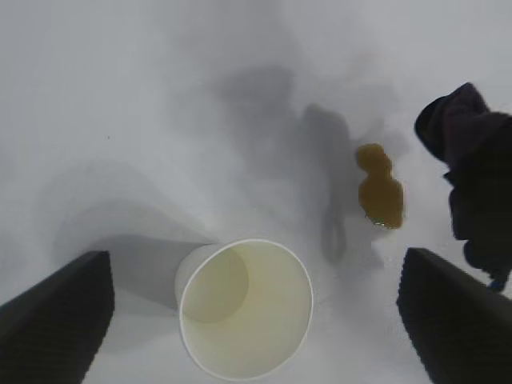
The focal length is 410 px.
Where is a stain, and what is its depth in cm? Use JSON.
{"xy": [380, 192], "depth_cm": 31.6}
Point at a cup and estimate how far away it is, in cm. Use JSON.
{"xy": [246, 308], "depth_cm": 26.6}
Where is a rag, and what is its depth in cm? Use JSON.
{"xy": [472, 160], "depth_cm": 19.8}
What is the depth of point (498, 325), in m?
0.080
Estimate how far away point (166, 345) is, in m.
0.256
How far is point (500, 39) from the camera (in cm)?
37.9
